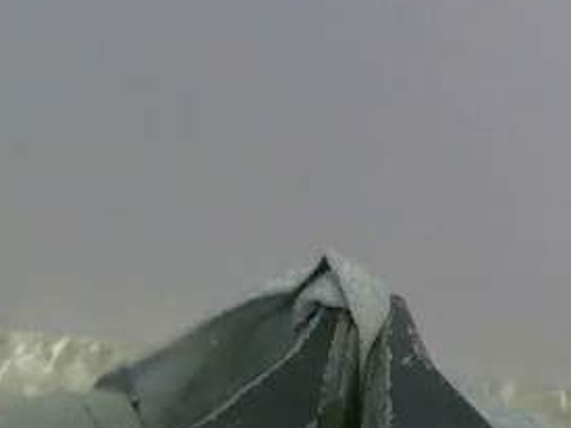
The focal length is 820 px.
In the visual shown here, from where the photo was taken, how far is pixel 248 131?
1.679 feet

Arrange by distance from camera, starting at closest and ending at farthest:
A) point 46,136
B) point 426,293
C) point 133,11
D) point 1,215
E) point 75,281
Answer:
point 133,11 → point 46,136 → point 1,215 → point 75,281 → point 426,293

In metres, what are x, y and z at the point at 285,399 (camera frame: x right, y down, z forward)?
(0.000, 0.021, 0.094)

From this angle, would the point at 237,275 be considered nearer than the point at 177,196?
No

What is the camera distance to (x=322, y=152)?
53.1 cm

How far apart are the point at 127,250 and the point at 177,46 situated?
184 mm

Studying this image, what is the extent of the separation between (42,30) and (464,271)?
1.201 ft

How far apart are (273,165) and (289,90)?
6.5 centimetres

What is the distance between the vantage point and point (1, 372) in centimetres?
61.8

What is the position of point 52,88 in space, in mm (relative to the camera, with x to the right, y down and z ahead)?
(-127, -70, 476)

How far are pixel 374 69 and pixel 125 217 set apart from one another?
20.0cm

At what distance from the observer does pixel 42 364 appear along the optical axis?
634mm

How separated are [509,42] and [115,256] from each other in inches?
12.23

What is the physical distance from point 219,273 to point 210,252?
0.082 ft

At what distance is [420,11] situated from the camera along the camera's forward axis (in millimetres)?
448

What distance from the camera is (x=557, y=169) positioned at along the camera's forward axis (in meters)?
0.558

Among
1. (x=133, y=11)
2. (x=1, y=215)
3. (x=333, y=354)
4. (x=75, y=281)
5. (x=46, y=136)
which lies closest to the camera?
(x=333, y=354)

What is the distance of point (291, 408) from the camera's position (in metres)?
0.092

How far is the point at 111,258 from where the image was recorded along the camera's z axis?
1.955ft

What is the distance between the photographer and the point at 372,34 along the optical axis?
0.458 meters

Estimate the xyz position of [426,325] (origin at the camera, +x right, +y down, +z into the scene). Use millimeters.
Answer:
(125, 97, 705)

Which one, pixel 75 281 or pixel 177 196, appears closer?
pixel 177 196
